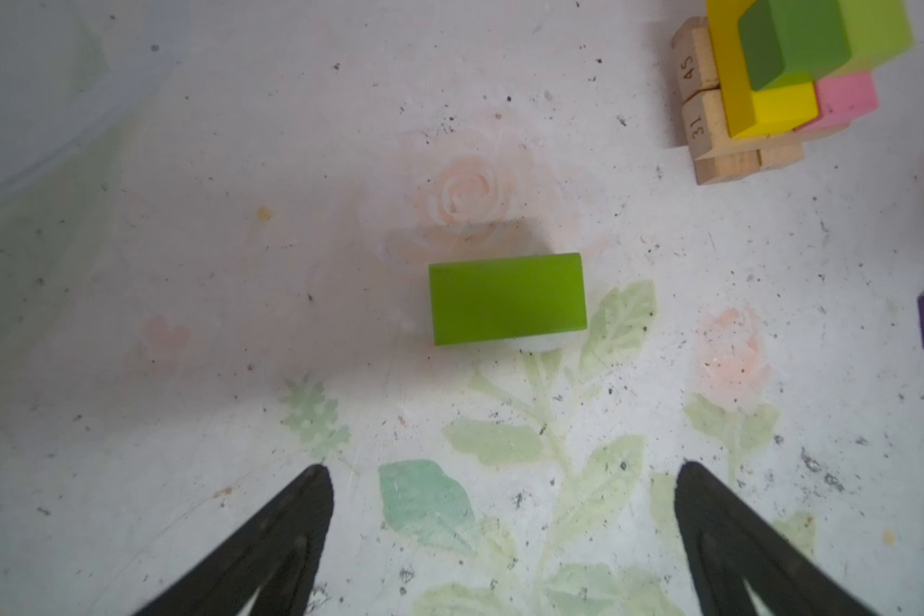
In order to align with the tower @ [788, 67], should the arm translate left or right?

right

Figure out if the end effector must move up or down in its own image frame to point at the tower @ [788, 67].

up

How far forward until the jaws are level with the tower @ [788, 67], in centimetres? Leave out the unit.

8.8

